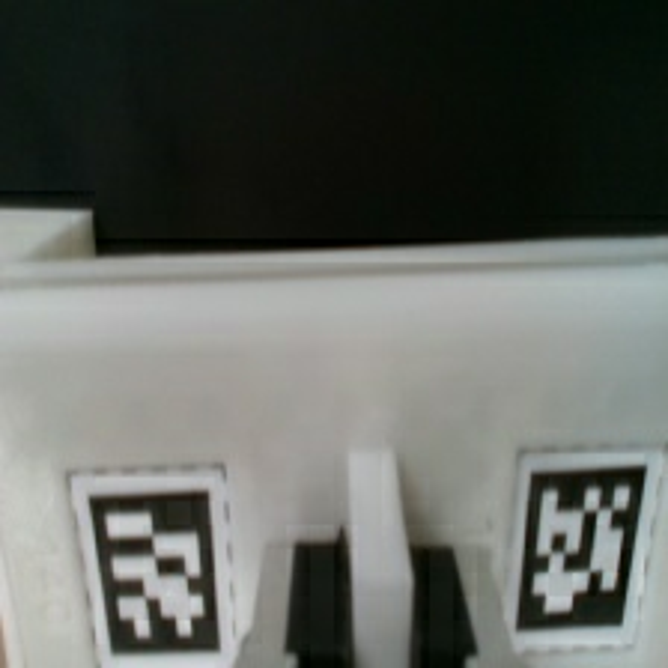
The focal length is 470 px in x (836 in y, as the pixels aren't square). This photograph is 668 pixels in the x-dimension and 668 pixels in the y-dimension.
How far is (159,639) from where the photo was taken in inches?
4.49

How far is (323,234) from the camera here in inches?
5.25

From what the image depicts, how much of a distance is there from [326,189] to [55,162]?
7.5cm

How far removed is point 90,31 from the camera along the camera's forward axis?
0.125 m

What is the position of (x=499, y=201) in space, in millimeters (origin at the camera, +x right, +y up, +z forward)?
(45, 20, 131)

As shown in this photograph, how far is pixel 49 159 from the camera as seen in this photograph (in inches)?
5.15

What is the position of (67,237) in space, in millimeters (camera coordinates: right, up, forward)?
(-72, 14, 125)

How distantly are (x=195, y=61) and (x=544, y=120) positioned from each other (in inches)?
3.70

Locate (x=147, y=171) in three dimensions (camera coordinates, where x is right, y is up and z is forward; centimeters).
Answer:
(-5.3, 2.5, 13.1)

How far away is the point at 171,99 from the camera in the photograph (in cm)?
12.8

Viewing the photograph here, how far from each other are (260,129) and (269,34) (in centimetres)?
1.4

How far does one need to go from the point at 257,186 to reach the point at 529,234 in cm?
7.6

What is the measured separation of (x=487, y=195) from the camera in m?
0.131

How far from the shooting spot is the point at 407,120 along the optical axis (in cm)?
12.8

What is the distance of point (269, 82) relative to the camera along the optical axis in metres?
0.127

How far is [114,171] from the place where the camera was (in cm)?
13.1

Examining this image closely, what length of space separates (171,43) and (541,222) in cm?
10.4
